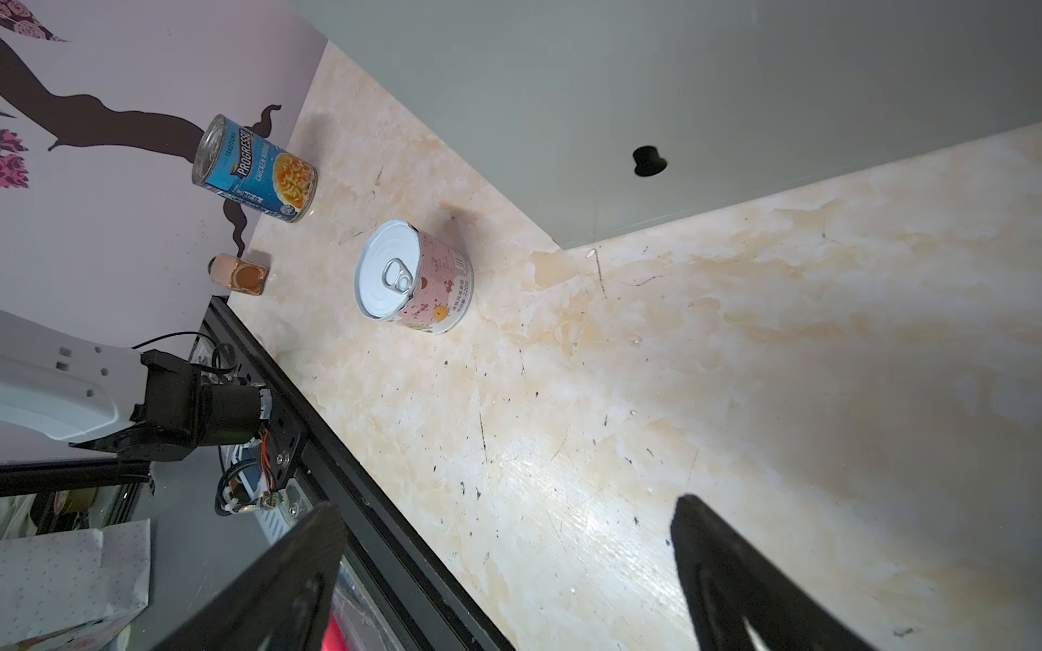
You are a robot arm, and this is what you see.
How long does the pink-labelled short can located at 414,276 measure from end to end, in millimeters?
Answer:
94 millimeters.
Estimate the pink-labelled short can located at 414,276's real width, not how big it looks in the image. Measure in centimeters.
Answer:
6.6 centimeters.
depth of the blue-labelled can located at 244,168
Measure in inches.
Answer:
17.1 inches.
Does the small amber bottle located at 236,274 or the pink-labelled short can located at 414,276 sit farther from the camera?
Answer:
The small amber bottle.
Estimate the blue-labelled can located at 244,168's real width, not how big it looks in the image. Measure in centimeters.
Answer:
8.0 centimeters.
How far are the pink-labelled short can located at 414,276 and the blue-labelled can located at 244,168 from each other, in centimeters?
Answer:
33.0 centimeters.
